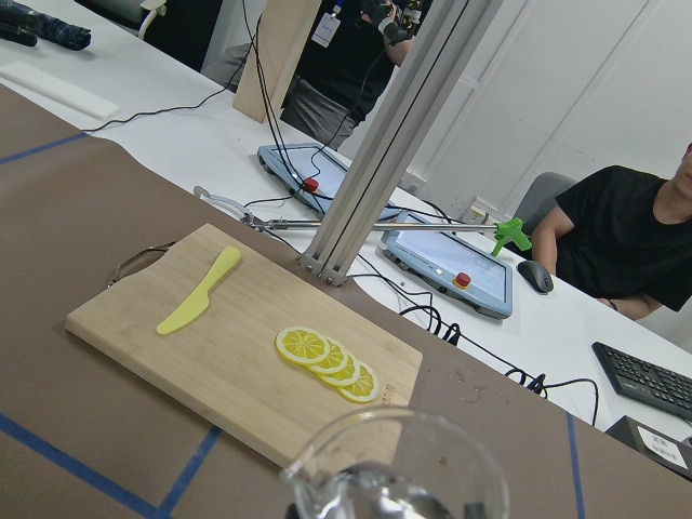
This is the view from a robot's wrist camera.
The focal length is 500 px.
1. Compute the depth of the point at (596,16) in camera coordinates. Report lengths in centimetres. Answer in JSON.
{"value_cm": 209}
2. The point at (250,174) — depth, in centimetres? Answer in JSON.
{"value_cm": 105}
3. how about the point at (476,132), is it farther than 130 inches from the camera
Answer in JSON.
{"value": false}
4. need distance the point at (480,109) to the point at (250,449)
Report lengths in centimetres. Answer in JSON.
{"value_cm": 223}
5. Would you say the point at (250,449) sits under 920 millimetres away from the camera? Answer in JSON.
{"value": true}
